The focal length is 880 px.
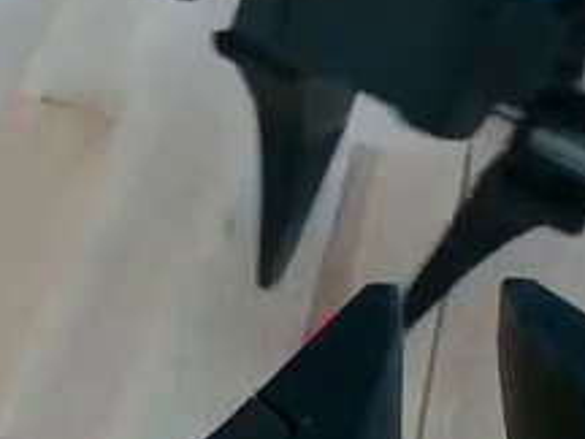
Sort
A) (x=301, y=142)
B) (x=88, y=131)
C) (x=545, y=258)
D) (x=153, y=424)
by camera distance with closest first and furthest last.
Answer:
1. (x=301, y=142)
2. (x=153, y=424)
3. (x=545, y=258)
4. (x=88, y=131)

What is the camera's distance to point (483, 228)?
0.227 meters

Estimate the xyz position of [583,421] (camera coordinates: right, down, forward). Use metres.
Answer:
(0.025, 0.017, 0.073)

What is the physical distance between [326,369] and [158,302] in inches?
9.14

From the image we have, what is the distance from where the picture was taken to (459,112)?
6.62 inches

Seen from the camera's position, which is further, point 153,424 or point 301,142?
point 153,424

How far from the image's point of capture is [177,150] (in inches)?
13.23

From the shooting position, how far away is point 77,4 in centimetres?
36.8

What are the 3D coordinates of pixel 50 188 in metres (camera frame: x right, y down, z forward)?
(-0.086, -0.012, 0.328)

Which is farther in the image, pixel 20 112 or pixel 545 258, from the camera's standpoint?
pixel 20 112

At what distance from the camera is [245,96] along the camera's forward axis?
348mm

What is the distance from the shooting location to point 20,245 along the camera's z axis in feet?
1.041

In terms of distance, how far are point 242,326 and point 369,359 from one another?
0.729ft

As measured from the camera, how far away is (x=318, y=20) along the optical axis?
0.567 feet

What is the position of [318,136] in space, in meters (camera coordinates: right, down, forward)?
(0.008, -0.024, 0.251)

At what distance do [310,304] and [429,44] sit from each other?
15.7cm

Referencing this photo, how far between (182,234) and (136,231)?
16mm

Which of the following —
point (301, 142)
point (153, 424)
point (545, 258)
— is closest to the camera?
point (301, 142)

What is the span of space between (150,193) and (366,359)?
25.1 cm

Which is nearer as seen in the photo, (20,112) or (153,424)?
(153,424)

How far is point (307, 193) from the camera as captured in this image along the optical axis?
259 mm

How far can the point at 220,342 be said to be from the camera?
30.1 centimetres

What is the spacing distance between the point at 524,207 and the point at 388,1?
0.239 feet
